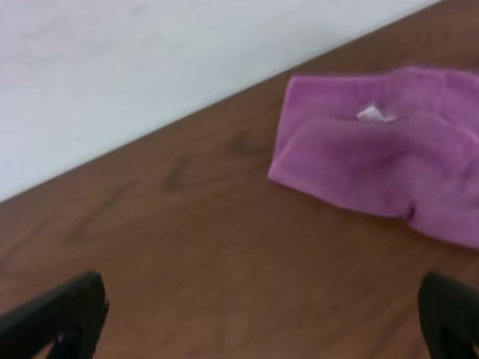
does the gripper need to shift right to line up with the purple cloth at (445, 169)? Yes
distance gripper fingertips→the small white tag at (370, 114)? Around 26.8 centimeters to the small white tag at (370, 114).
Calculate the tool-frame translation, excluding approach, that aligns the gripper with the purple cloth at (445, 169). To center the purple cloth at (445, 169) on the tool axis, the gripper moves 16.4 centimeters to the right and 3.9 centimeters down.
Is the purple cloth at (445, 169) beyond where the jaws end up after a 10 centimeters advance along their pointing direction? Yes
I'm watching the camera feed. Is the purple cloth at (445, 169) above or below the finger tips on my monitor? In the photo, the purple cloth at (445, 169) is above the finger tips.
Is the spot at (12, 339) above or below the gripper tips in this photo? The spot at (12, 339) appears below the gripper tips in the photo.
